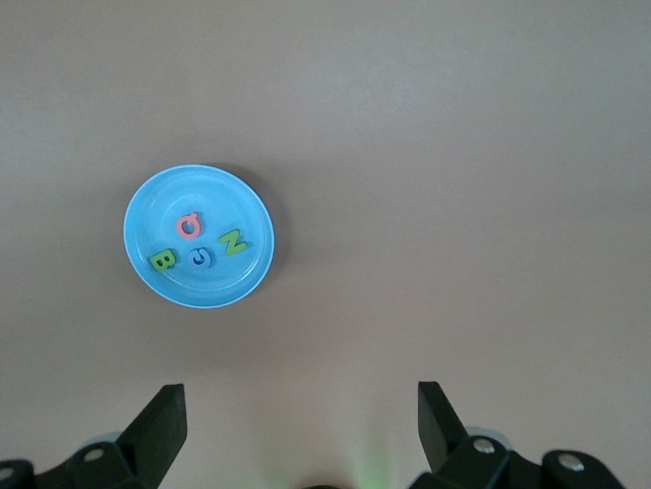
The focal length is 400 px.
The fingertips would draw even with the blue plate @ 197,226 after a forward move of 15 in.
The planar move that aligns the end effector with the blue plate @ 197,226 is 6 in to the left and 2 in up.
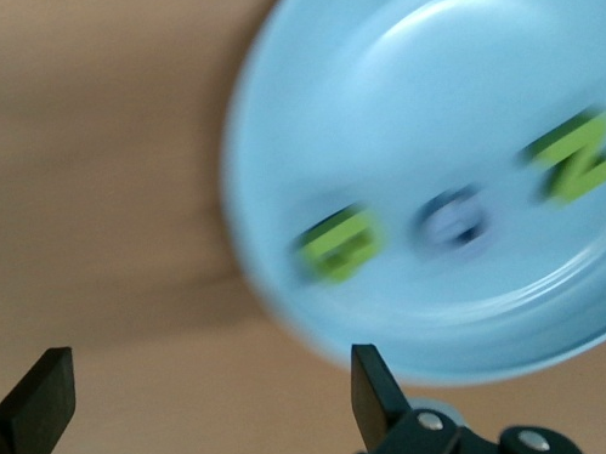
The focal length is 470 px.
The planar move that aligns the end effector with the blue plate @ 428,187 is 3 in to the right and 2 in up.
